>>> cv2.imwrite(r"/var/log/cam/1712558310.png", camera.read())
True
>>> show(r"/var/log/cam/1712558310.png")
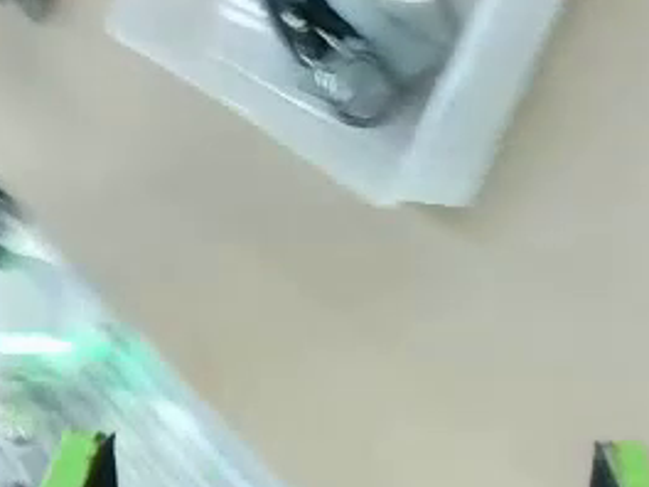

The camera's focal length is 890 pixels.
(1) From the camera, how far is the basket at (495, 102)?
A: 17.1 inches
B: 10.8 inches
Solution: A
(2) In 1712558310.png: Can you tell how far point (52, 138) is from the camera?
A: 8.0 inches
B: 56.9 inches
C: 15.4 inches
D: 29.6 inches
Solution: D
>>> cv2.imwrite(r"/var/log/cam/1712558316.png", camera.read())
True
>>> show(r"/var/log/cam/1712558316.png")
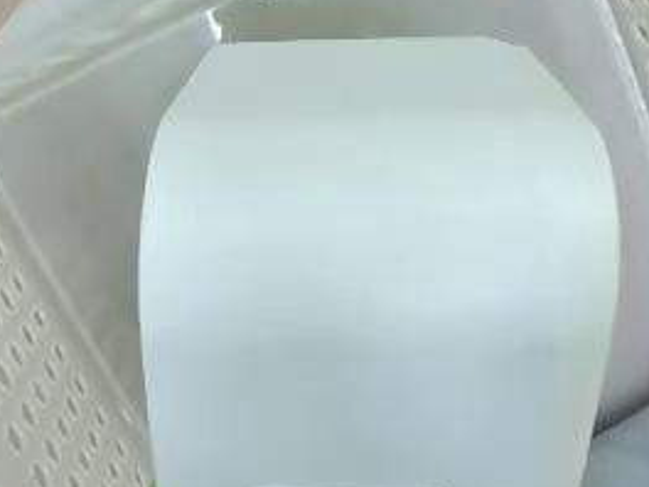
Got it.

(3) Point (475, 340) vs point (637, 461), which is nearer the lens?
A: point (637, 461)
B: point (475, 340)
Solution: B
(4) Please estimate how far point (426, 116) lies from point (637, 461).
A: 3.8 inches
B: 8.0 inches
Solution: B
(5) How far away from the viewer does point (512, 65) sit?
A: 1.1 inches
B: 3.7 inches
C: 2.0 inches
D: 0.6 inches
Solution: B
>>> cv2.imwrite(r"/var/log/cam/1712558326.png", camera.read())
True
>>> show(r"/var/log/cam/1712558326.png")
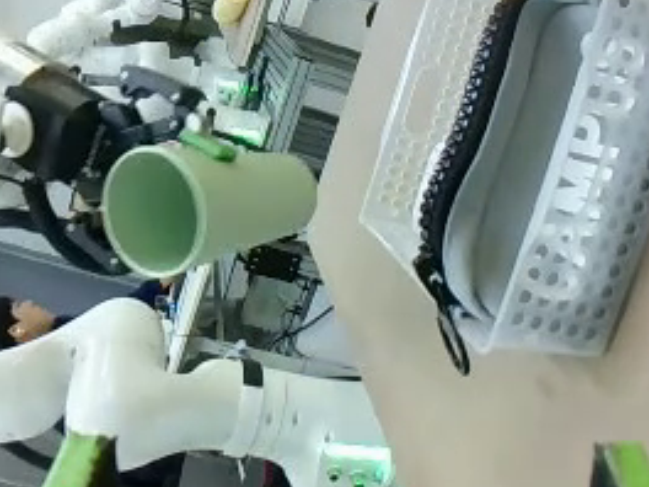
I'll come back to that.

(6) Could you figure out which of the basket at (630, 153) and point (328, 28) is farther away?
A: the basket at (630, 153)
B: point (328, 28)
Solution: B
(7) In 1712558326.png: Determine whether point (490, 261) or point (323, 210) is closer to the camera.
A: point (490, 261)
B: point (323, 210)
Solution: A
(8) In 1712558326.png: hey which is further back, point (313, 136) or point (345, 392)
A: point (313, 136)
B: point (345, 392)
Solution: A
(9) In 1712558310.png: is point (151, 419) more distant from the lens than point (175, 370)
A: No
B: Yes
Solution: B
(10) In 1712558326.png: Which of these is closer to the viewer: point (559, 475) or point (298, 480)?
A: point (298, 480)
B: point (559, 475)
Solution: B
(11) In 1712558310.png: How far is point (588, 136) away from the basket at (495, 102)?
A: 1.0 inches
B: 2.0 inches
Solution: B
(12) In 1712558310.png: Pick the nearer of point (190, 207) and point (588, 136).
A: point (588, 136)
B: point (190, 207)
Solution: A
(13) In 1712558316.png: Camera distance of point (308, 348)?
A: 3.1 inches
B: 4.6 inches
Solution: A
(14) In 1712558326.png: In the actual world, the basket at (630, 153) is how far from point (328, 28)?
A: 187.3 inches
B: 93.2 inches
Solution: B
